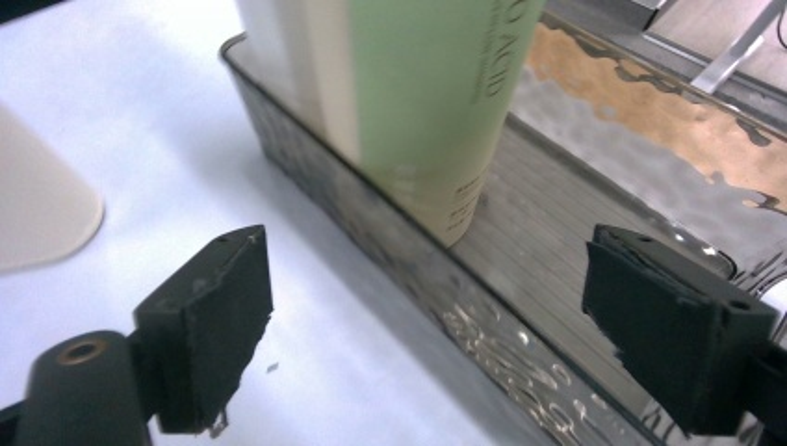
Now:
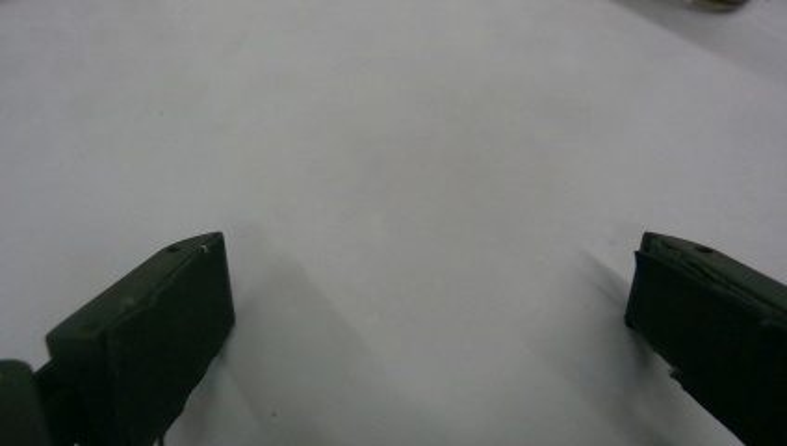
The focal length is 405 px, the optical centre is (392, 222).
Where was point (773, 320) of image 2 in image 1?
on the gripper
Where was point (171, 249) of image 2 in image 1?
on the gripper
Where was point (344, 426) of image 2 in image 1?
out of view
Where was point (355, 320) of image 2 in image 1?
out of view
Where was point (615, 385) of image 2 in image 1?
out of view
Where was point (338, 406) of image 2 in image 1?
out of view
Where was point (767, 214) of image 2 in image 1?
out of view
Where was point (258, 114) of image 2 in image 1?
out of view
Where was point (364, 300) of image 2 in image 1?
out of view
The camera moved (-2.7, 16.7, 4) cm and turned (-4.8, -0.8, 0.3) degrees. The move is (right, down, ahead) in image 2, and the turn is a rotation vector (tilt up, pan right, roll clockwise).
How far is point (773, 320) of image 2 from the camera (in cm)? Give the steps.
Match in image 1: it moves with the camera, so can't triangulate
Depth ≈ 5.6 cm
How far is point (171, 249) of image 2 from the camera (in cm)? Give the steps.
Match in image 1: it moves with the camera, so can't triangulate
Depth ≈ 7.6 cm
